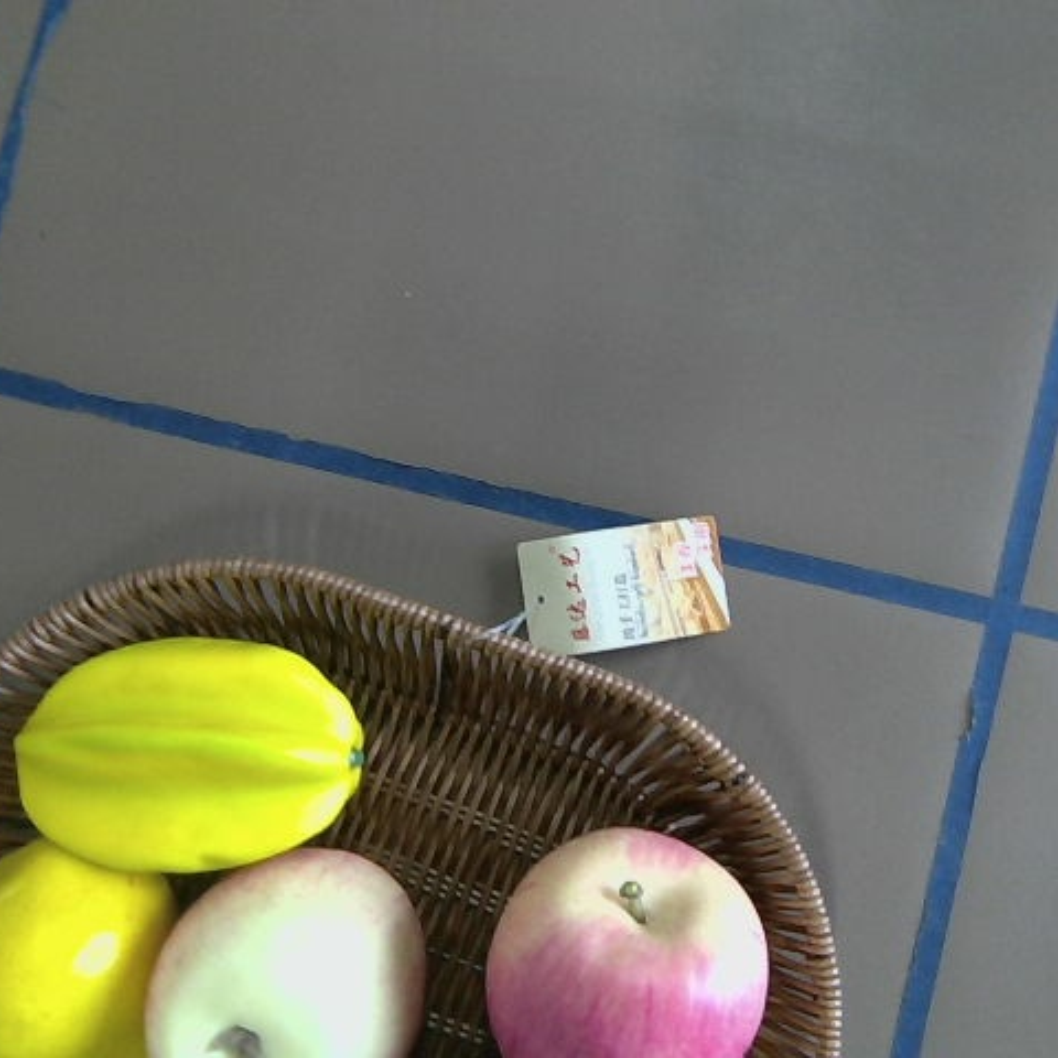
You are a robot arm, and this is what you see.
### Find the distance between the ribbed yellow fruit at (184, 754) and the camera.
11.7 inches, roughly.

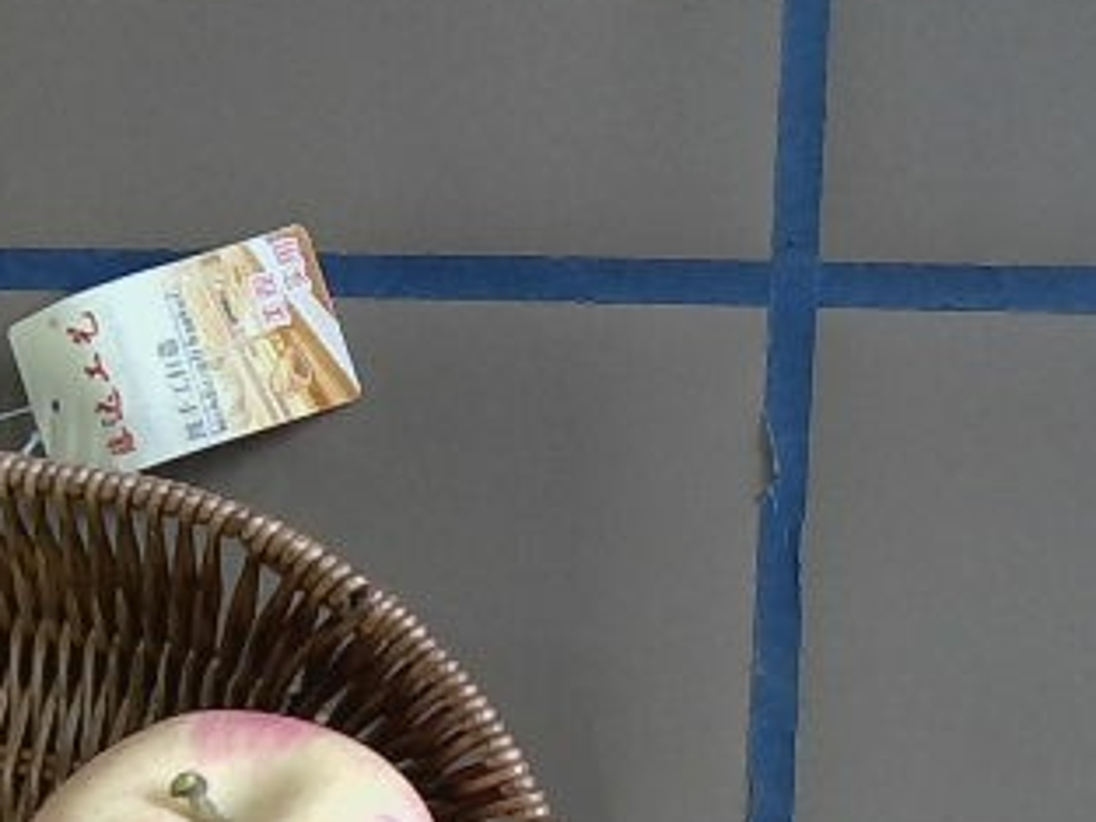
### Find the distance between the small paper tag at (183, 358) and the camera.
14.2 inches, roughly.

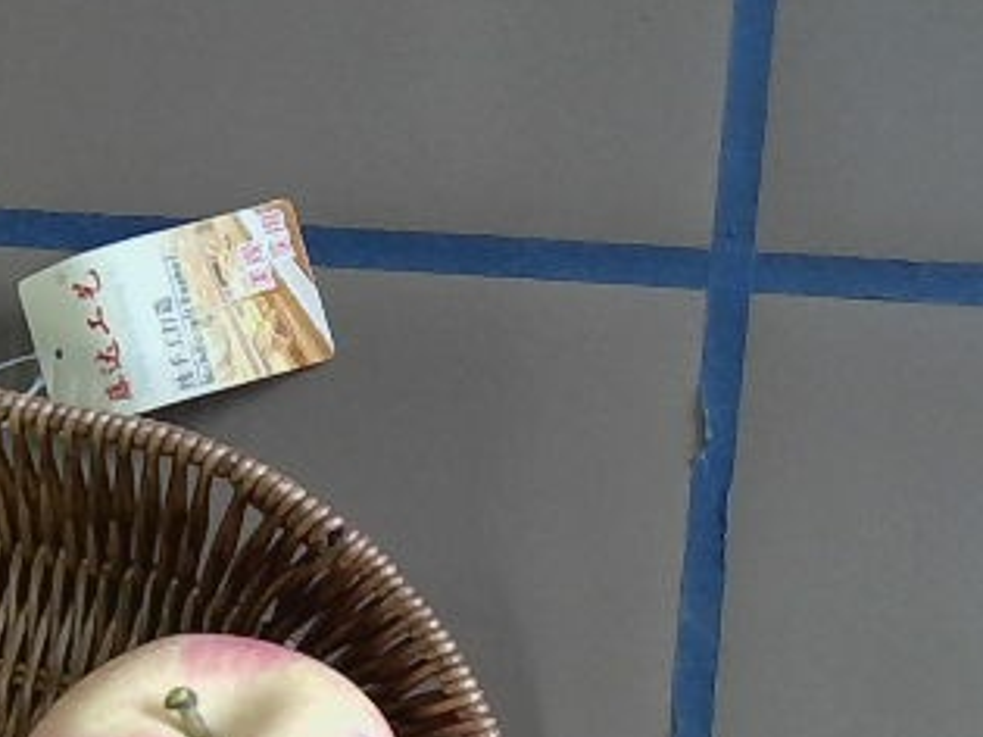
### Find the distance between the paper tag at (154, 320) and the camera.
14.0 inches, roughly.

